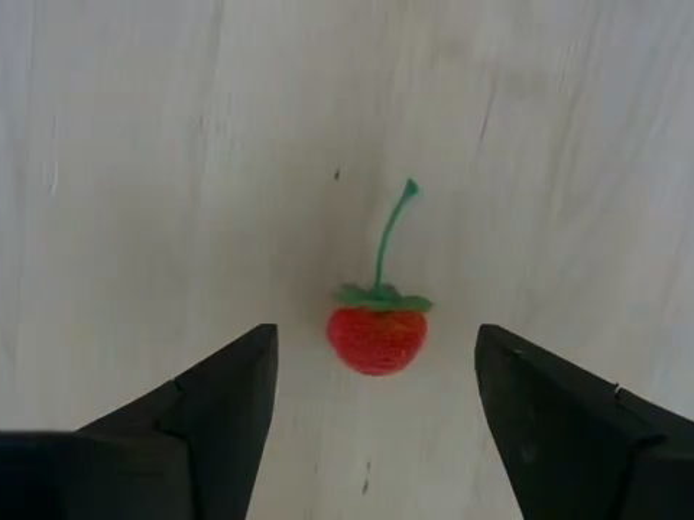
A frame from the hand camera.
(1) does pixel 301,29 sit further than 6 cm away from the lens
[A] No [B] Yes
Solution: B
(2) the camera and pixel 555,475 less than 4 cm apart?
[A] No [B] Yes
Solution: A
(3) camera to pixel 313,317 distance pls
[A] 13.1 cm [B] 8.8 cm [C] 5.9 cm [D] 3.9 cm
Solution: A
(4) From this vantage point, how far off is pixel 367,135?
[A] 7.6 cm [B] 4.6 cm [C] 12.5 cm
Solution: C
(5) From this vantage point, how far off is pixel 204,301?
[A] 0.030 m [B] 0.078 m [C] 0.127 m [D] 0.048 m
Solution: C
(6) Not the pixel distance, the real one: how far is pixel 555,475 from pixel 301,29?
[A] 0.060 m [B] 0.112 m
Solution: B
